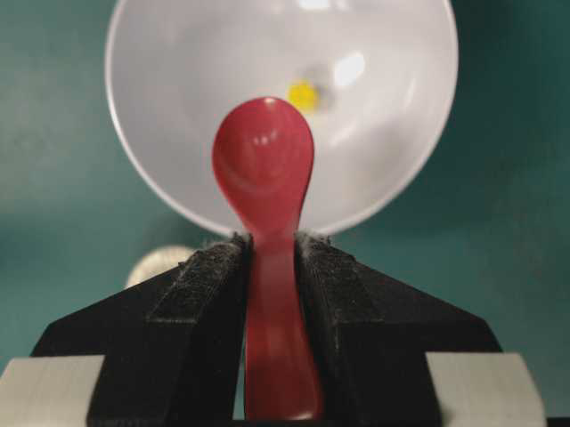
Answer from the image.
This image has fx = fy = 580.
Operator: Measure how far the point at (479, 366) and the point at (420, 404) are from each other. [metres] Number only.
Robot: 0.009
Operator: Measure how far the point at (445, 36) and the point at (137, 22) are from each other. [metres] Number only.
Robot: 0.137
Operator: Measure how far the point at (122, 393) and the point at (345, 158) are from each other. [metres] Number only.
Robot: 0.221
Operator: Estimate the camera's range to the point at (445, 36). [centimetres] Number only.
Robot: 23.7
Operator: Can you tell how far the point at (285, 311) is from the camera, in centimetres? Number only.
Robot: 12.1
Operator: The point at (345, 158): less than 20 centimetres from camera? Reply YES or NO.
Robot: NO
